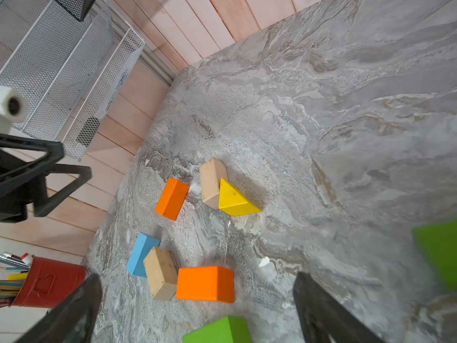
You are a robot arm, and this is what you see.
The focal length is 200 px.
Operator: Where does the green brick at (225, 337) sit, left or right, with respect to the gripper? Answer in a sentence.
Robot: To line up with the green brick at (225, 337), the gripper must shift right.
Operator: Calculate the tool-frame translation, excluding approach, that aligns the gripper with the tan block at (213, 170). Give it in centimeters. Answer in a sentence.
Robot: Aligning the claw with the tan block at (213, 170) in the end effector's frame takes 1.8 centimeters to the right and 3.3 centimeters down.
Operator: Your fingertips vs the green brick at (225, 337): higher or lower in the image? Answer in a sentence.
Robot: The fingertips are higher in the image.
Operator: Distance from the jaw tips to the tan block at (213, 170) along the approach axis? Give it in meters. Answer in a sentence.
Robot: Moving straight along its axis, the tool tip reaches the level of the tan block at (213, 170) after 0.182 meters.
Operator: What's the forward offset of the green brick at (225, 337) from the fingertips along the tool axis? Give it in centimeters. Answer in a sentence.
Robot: To be level with the green brick at (225, 337), the gripper must still advance 3.1 centimeters.
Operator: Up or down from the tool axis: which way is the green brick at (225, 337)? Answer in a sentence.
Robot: For pointing at the green brick at (225, 337), the required vertical shift in the gripper's own frame is down.
